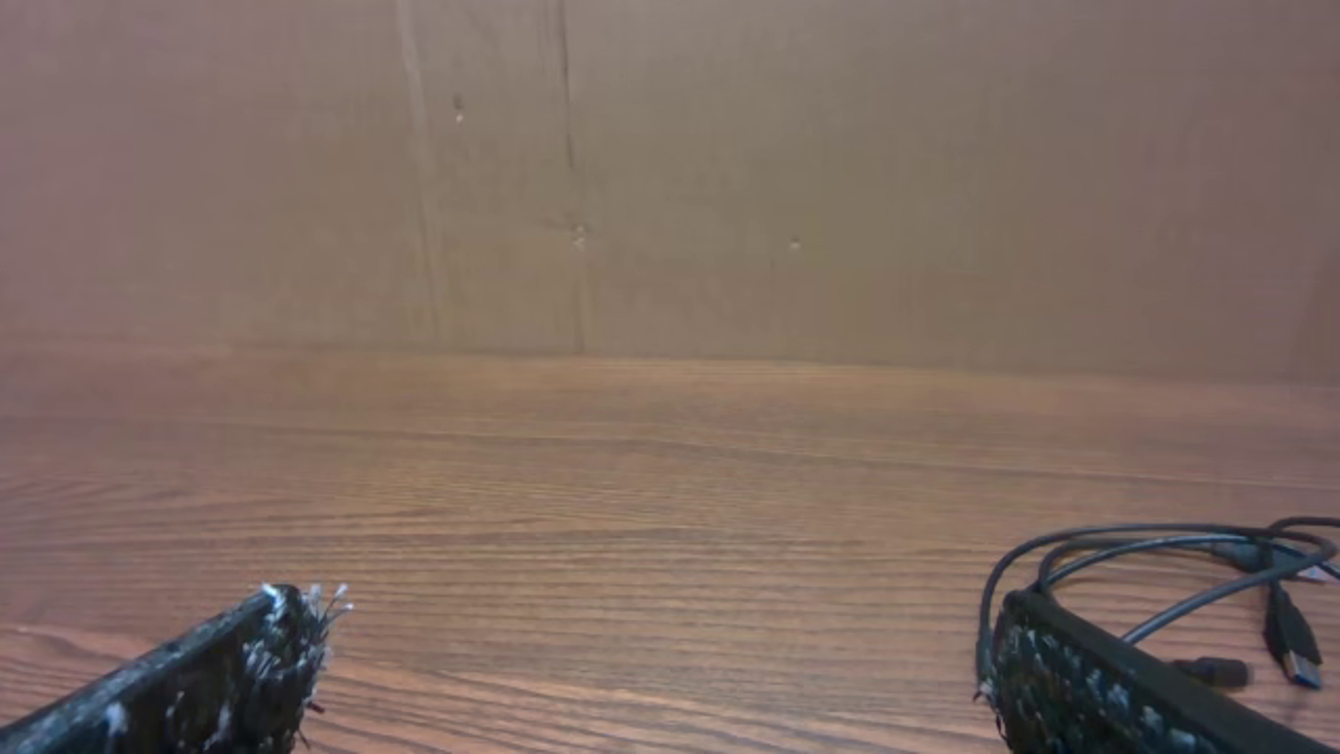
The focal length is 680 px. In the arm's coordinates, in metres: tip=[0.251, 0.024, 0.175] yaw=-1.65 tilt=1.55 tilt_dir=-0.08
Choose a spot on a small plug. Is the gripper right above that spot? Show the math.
Small plug: at (1290, 641)
Spot straight below the gripper: below the picture
Error right in the picture ≈ 0.287 m
Error up in the picture ≈ 0.161 m
Picture right, in the arm's axes = (cos(yaw), sin(yaw)) = (cos(-1.65), sin(-1.65)) = (-0.079, -0.997)
Picture up, in the arm's axes = (-sin(yaw), cos(yaw)) = (0.997, -0.079)
Move = error right × picture right + error up × picture up = 0.287 × (-0.079, -0.997) + 0.161 × (0.997, -0.079) = (0.138, -0.299) m
New position = tip + move = (0.251, 0.024) + (0.138, -0.299) = (0.389, -0.275) m
Distance to move = √(0.138² + (-0.299)²) = 0.329 m
Lined up (within 0.02 m)? 0.329 ≥ 0.02, so no
